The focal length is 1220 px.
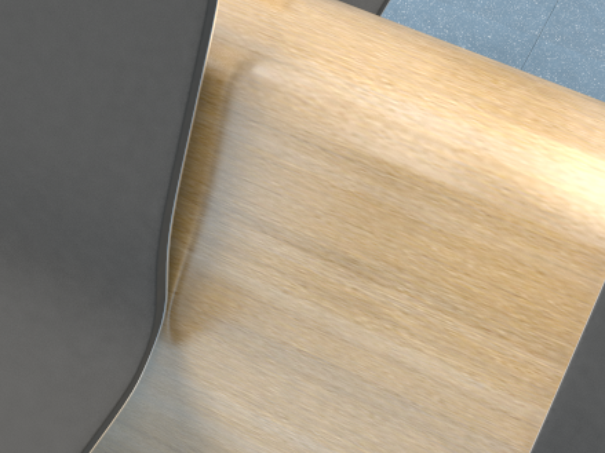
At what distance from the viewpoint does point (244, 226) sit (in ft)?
4.73

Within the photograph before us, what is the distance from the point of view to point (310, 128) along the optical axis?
1.34 meters

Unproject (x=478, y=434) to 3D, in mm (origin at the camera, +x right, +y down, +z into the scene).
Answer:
(205, 241, 1446)

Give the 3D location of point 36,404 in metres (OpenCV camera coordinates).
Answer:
(-0.32, 0.22, 1.50)

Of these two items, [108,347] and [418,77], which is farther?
[108,347]

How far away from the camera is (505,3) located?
8.43 ft

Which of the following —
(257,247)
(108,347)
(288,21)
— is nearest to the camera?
(288,21)

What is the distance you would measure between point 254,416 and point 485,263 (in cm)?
41

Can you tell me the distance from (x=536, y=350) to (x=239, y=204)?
0.38 meters

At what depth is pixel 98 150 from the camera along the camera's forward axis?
139 cm

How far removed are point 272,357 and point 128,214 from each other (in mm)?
263

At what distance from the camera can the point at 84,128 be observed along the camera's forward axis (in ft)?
4.53

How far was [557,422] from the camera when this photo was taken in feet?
4.29

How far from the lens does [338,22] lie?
1367mm

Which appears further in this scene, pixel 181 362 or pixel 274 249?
pixel 181 362

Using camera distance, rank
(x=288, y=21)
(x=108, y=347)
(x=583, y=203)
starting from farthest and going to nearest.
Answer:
(x=108, y=347), (x=288, y=21), (x=583, y=203)

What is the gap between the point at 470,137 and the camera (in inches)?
51.0

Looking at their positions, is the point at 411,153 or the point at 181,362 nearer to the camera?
the point at 411,153

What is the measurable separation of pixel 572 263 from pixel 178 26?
0.48 meters

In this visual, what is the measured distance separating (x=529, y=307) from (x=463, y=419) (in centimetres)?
18

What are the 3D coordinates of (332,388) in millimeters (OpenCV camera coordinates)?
(37, 197, 1504)

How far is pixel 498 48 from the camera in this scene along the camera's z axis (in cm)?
249

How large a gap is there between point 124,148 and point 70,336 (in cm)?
31
